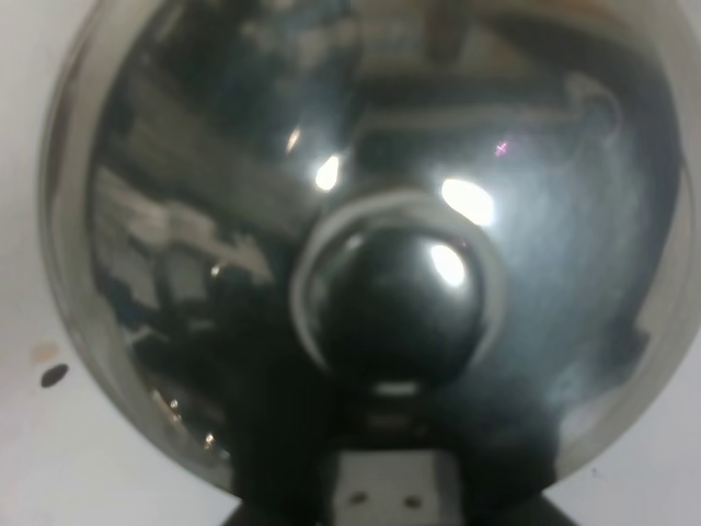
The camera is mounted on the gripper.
As seen in the photo, which lies farther from the camera: pixel (26, 403) or pixel (62, 496)?
Pixel (62, 496).

Range to pixel (42, 438)? Use cm. No need to be exact.
Around 26 centimetres.

Let me know whether pixel (4, 256) is farther from the camera than 10 centimetres. (Y/N)
Y.

Guess how far pixel (76, 454) is from the lens. Use cm. No need to be exact.
Around 28 centimetres.

Could you tell me how far apart pixel (62, 496) and pixel (26, 403) really are? Use cm. No need to be exact.
Around 7 centimetres.

distance from camera to pixel (125, 469)? Use cm. No need to be exact.
Around 30 centimetres.

Is pixel (81, 468) less than 10 centimetres away from where the picture was taken? (Y/N)
N.

